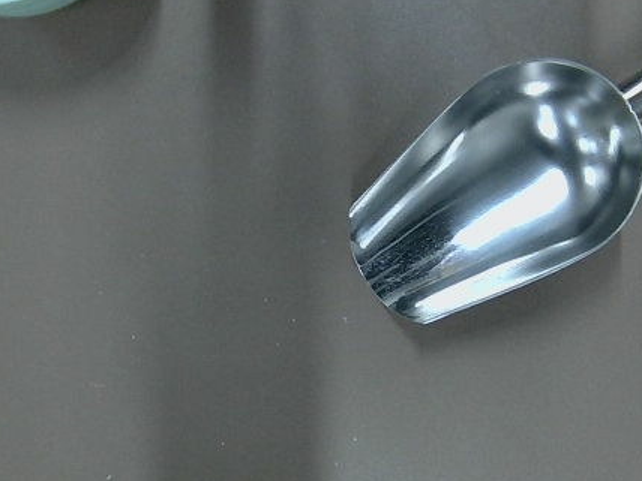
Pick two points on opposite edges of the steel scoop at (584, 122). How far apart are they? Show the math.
Actual size ~ 7.9 cm
Endpoints: (533, 59), (641, 192)
Apparent size = sqrt((641 - 533)**2 + (192 - 59)**2) = 171 px
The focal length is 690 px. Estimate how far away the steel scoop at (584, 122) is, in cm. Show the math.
Distance = focal length * actual size / apparent size = 690 * 7.9 / 171 = 31.9 cm
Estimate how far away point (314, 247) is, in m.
0.367
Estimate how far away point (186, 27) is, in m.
0.378
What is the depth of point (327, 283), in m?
0.366
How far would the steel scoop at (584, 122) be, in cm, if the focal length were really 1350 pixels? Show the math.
Distance = focal length * actual size / apparent size = 1350 * 7.9 / 171 = 62.4 cm
